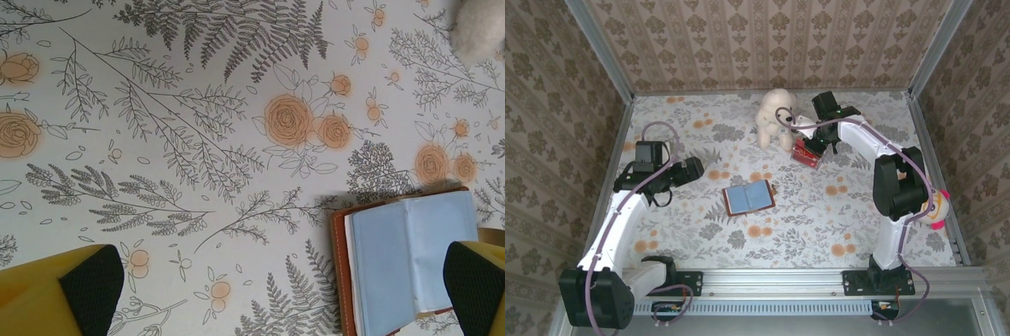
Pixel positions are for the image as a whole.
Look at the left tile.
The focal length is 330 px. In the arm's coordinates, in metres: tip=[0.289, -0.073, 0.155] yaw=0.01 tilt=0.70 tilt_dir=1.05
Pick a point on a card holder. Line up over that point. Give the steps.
Card holder: at (409, 259)
Going straight down, the gripper lands at: (199, 215)
Error right in the image ≈ 0.170 m
Error up in the image ≈ -0.044 m
Image right, in the arm's axes = (cos(yaw), sin(yaw)) = (cos(0.01), sin(0.01)) = (1.000, 0.010)
Image up, in the arm's axes = (-sin(yaw), cos(yaw)) = (-0.010, 1.000)
Move = error right × image right + error up × image up = 0.170 × (1.000, 0.010) + (-0.044) × (-0.010, 1.000) = (0.170, -0.042) m
Goal = tip + move = (0.289, -0.073) + (0.170, -0.042) = (0.459, -0.115) m
Distance to move = √(0.170² + (-0.042)²) = 0.175 m
Lined up already (within 0.02 m)? 0.175 ≥ 0.02, so no
